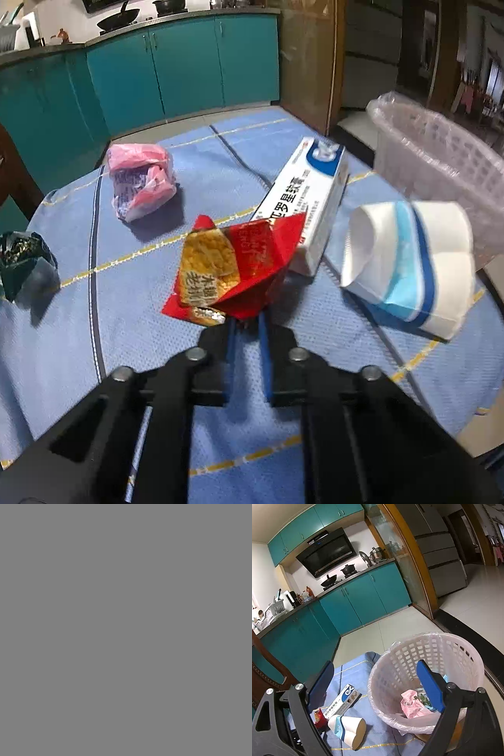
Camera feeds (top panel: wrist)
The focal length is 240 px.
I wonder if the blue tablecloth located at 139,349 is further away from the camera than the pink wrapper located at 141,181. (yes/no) No.
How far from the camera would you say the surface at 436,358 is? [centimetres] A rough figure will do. 10cm.
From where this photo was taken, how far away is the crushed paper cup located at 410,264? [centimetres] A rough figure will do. 11cm.
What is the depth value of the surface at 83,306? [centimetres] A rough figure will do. 14cm.
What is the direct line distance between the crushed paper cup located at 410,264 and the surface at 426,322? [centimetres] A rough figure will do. 4cm.
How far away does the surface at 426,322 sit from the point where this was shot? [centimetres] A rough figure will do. 11cm.
